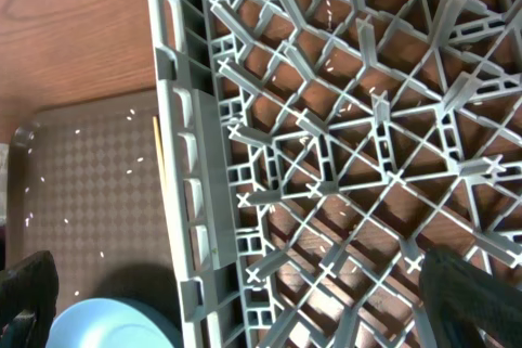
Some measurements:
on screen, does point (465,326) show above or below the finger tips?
below

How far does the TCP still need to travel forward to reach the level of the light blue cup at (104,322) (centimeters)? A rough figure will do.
20 centimeters

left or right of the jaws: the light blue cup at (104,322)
left

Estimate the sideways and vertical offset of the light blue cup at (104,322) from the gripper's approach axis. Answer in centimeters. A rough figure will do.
left 15 centimeters / down 26 centimeters

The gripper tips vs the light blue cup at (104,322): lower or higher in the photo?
higher

